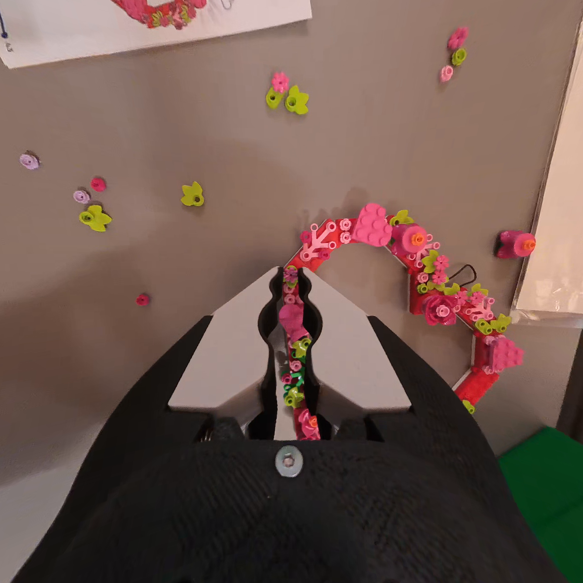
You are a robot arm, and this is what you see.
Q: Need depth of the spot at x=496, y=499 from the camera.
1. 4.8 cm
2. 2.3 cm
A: 1.
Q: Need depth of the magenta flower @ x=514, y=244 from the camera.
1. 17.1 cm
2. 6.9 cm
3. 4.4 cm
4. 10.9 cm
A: 1.
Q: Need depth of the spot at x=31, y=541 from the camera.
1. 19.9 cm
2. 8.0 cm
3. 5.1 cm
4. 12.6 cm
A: 1.
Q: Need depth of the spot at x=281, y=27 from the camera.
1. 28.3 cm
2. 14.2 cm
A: 2.
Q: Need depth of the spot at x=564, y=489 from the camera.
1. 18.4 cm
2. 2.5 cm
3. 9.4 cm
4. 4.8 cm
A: 1.
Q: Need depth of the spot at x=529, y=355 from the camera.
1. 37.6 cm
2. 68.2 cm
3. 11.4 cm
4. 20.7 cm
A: 4.
